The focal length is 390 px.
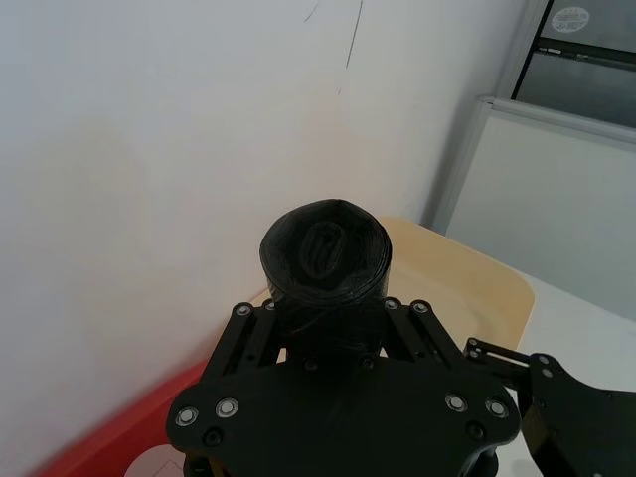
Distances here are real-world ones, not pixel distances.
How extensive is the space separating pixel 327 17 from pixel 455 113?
1.734ft

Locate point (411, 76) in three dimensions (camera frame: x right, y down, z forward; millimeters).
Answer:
(135, -233, 554)

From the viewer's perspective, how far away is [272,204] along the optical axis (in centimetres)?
40.7

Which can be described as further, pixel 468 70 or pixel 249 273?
pixel 468 70

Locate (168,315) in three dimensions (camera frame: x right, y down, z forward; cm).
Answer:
(-12.7, 6.4, 33.4)

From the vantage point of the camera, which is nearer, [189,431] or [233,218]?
[189,431]

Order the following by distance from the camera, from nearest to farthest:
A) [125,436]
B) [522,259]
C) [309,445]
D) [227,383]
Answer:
[309,445], [227,383], [125,436], [522,259]

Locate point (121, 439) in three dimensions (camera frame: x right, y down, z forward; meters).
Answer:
(-0.157, 0.161, 0.312)

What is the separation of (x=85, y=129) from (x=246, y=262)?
0.218 m

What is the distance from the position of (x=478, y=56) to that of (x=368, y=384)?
2.646ft

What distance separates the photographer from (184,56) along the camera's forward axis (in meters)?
0.252

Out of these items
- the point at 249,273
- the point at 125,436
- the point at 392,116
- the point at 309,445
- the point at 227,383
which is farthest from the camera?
the point at 392,116

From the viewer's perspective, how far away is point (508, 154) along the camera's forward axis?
0.796 metres

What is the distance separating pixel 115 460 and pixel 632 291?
0.913 meters

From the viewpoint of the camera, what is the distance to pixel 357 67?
43.3 centimetres

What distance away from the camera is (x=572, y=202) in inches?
30.14

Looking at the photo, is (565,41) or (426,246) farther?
(565,41)

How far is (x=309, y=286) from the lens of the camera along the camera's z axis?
117 mm

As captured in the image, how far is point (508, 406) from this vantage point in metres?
0.096

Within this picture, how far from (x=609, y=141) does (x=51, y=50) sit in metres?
0.830

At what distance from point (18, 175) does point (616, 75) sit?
103.5 centimetres

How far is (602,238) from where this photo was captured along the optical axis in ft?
2.496

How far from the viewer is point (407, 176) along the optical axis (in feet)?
2.400
